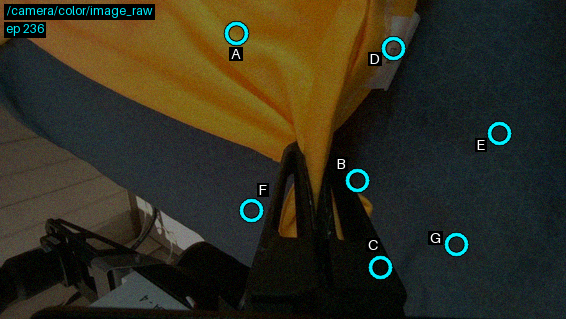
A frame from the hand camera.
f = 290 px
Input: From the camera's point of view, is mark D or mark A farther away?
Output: That would be mark A.
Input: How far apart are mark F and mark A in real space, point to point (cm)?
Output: They're about 11.3 cm apart.
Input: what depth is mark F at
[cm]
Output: 19.8 cm, roughly.
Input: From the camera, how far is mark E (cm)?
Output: About 9.5 cm.
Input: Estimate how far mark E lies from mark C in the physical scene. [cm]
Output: Close to 6.2 cm.
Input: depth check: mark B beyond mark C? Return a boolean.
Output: True
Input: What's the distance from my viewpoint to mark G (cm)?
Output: I'd say 11.8 cm.
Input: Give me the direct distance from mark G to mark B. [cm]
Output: Looks like 4.9 cm.
